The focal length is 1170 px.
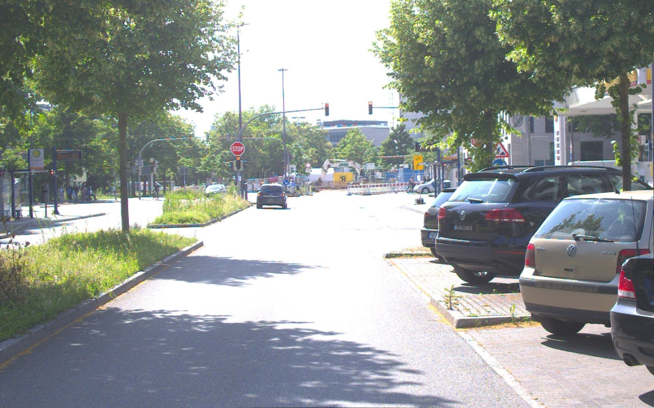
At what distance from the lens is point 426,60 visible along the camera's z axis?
2496 cm

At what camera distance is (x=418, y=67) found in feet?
82.6

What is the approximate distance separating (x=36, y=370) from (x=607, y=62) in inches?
286

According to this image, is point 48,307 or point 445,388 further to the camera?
point 48,307

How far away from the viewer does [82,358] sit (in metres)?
10.2

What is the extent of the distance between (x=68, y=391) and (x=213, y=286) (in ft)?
27.5

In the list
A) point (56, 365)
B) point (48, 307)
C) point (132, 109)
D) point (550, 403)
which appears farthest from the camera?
point (132, 109)

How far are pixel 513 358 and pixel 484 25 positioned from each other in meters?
14.7

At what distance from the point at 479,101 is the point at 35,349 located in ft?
50.1

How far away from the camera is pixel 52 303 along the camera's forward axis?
1261 centimetres

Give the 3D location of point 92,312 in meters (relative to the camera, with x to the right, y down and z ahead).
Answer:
(-2.59, 1.25, 13.02)

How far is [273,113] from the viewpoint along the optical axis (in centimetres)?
7702

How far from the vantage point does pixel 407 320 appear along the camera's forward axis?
12961 millimetres

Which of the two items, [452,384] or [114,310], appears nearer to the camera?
[452,384]

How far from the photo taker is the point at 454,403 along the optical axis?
825 cm

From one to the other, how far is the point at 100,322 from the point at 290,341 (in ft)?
8.55

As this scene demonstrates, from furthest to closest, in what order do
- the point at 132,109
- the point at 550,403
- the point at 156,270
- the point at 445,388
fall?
the point at 132,109 > the point at 156,270 > the point at 445,388 > the point at 550,403

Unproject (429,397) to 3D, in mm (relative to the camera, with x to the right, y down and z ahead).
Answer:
(752, 1421, 8404)

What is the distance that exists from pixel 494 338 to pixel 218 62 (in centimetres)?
1401

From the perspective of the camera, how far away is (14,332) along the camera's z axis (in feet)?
34.8

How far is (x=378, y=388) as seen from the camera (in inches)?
346

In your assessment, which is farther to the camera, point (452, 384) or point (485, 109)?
point (485, 109)

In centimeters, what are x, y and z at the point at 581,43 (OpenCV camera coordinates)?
(292, -178, 1329)
